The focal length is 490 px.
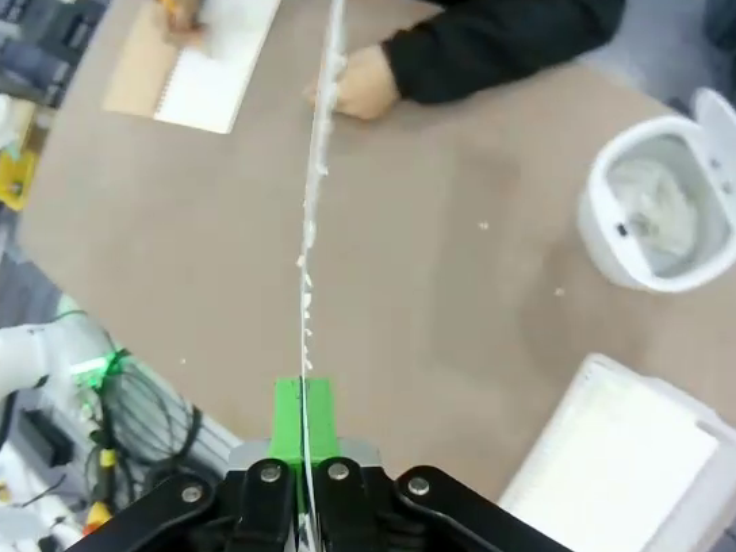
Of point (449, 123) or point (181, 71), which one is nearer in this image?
point (449, 123)

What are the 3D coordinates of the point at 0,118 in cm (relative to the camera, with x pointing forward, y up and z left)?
(147.4, 63.9, 142.6)

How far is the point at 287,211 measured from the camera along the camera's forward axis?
58.5 cm

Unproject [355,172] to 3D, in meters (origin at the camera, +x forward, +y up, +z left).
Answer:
(0.558, 0.119, 0.014)

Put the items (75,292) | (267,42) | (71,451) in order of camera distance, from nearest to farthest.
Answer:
(267,42)
(75,292)
(71,451)

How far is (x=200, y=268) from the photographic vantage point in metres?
0.62

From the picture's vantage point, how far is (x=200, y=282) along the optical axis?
0.62m

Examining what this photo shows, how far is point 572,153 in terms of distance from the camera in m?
0.48

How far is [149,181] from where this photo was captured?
65.9 cm

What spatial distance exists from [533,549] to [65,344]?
0.90m

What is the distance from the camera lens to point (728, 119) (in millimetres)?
242

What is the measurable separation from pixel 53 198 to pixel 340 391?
61.2cm

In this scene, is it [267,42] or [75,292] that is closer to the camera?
[267,42]

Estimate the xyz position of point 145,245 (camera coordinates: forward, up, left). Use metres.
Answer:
(0.659, 0.046, 0.319)

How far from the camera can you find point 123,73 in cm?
68.8

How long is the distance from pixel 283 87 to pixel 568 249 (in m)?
0.40

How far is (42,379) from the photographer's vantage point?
72.4cm

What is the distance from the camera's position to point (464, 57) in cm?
47.2

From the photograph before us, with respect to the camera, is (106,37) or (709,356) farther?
(106,37)

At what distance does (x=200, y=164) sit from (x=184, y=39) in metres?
0.18

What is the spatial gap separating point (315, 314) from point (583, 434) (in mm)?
331

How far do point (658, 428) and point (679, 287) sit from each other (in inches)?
7.69

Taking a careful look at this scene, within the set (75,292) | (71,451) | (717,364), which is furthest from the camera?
(71,451)
